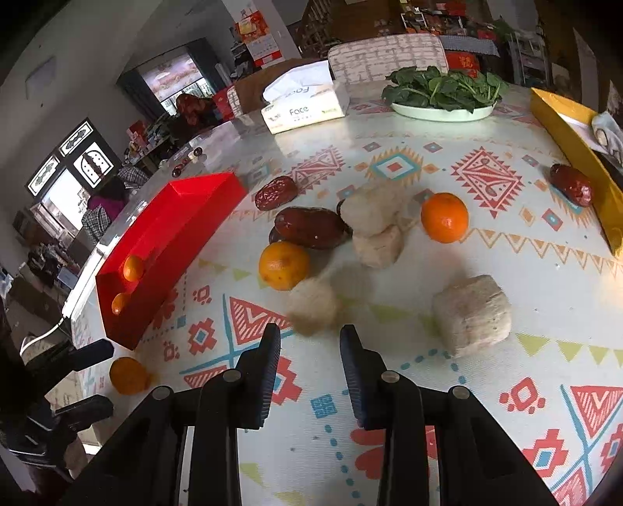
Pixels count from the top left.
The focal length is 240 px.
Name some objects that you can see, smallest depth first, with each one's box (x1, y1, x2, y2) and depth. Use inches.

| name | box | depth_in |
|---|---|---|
| beige root chunk | [432, 275, 511, 357] | 3.1 |
| beige root chunk | [286, 278, 339, 336] | 4.7 |
| small orange fruit | [421, 193, 469, 243] | 4.7 |
| beige root chunk | [340, 180, 404, 237] | 4.9 |
| beige root chunk | [352, 225, 404, 268] | 5.3 |
| small orange fruit | [259, 241, 310, 291] | 5.6 |
| dried red date | [275, 207, 348, 249] | 5.7 |
| small orange fruit | [109, 357, 152, 395] | 5.8 |
| small orange fruit | [111, 292, 130, 315] | 8.4 |
| dried red date | [255, 176, 298, 211] | 8.4 |
| white plate | [391, 104, 494, 122] | 8.8 |
| small orange fruit | [123, 255, 145, 282] | 9.9 |
| red box | [96, 173, 247, 350] | 12.2 |
| white tissue box | [261, 81, 349, 134] | 12.6 |

